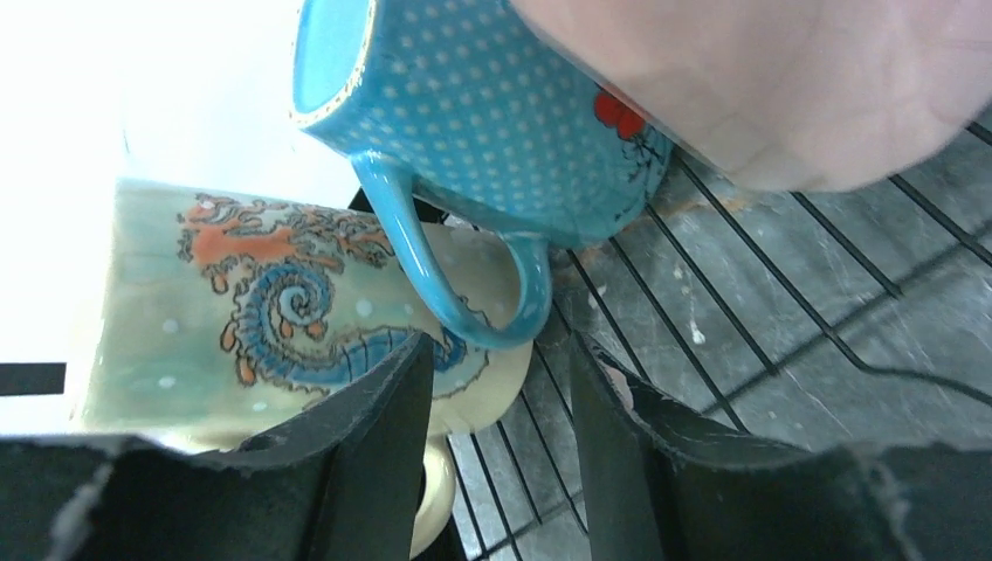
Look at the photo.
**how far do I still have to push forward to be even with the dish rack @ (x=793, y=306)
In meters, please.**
0.015 m

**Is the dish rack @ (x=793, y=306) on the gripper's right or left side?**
Right

